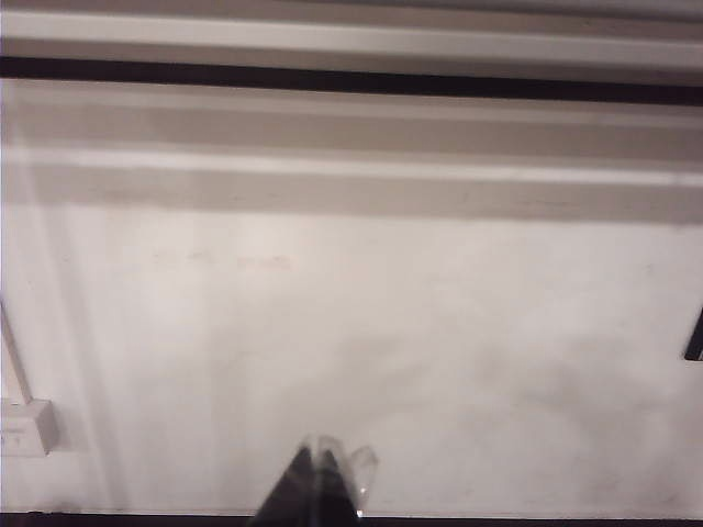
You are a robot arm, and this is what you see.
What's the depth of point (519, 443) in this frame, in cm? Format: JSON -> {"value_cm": 53.4}
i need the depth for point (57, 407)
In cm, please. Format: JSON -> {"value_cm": 50.0}
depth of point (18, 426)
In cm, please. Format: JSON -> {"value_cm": 48.7}
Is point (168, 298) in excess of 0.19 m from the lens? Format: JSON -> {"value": true}
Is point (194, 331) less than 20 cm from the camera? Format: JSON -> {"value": false}
